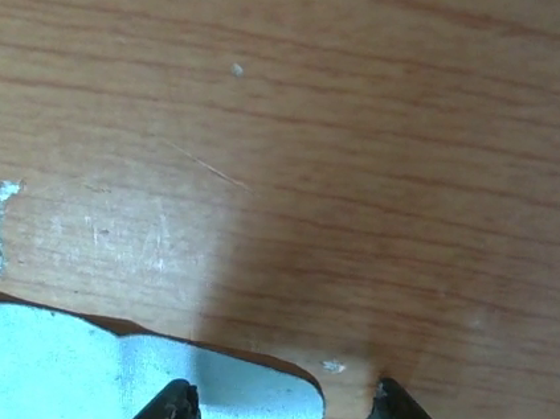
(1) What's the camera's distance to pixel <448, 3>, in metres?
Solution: 0.067
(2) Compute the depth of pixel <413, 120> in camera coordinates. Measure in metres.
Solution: 0.074
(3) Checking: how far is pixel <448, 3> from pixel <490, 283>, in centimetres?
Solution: 4.3
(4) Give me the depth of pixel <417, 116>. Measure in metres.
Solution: 0.073
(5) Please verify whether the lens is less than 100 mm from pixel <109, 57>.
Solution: yep
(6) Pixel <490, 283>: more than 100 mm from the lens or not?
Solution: nope
